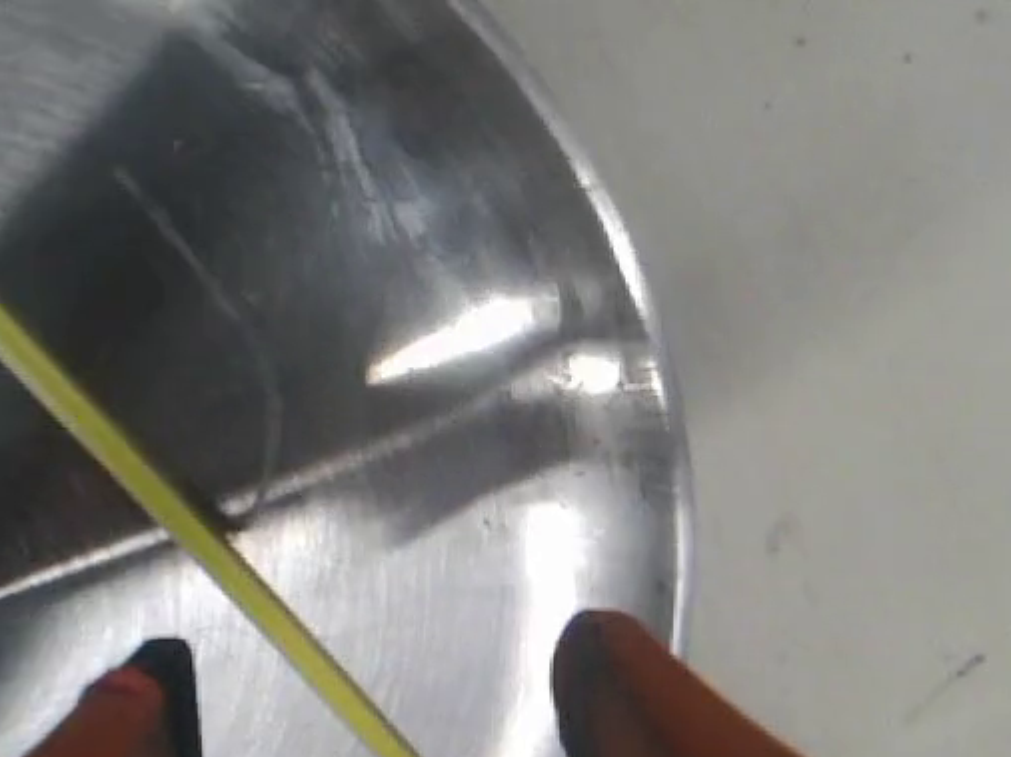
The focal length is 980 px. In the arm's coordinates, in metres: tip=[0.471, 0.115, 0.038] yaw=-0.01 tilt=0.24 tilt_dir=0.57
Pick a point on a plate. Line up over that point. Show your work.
Plate: pixel (308, 230)
Where the gripper would land: (319, 556)
Gap right in the image ~ -0.002 m
Gap up in the image ~ 0.057 m
Image right, in the arm's axes = (cos(yaw), sin(yaw)) = (cos(-0.01), sin(-0.01)) = (1.000, -0.010)
Image up, in the arm's axes = (-sin(yaw), cos(yaw)) = (0.010, 1.000)
Move = gap right * image right + gap up * image up = -0.002 * (1.000, -0.010) + 0.057 * (0.010, 1.000) = (-0.001, 0.057) m
New position = tip + move = (0.471, 0.115) + (-0.001, 0.057) = (0.470, 0.172) m
Distance to move = sqrt((-0.001)**2 + 0.057**2) = 0.057 m
Lined up already (within 0.02 m)? 0.057 >= 0.02, so no
